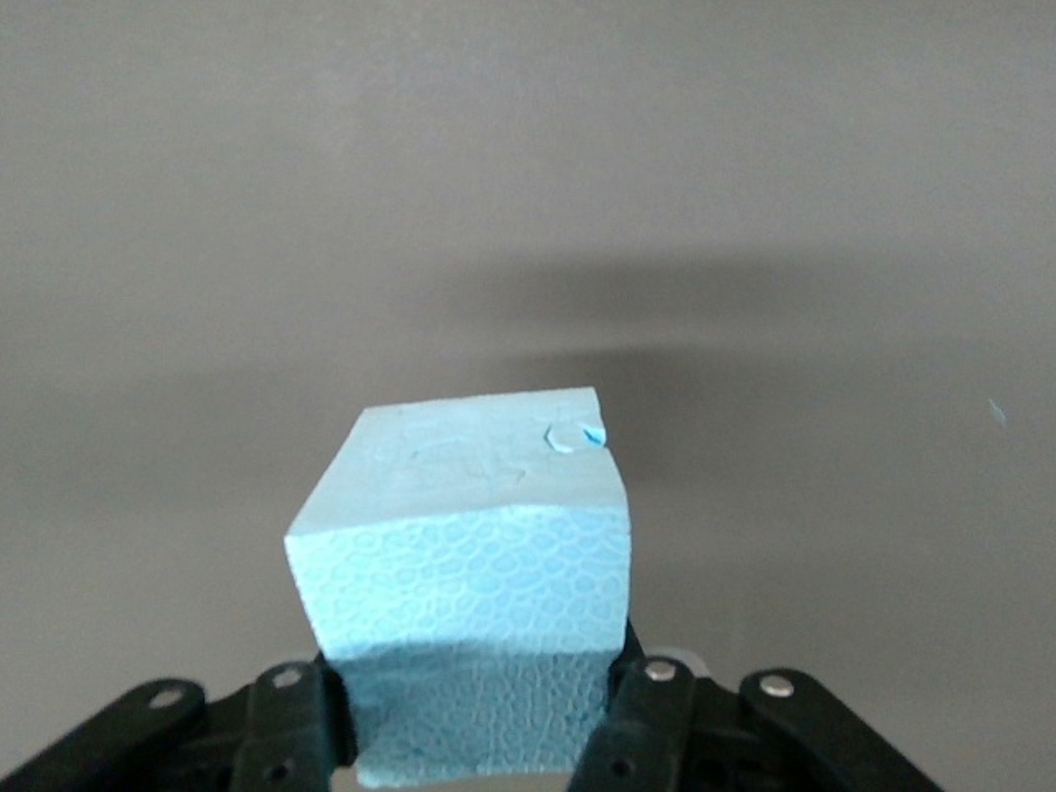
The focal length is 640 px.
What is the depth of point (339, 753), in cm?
12.1
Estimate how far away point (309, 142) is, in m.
0.28
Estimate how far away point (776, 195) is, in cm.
29.5
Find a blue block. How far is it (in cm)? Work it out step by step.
Location: (459, 540)
Edges: (304, 603), (628, 574)
Span in the image = sqrt((628 - 304)**2 + (603 - 574)**2) = 325 px
True span ~ 5.8 cm
Distance = focal length * true span / span in the image = 640 * 5.8 / 325 = 11.4 cm
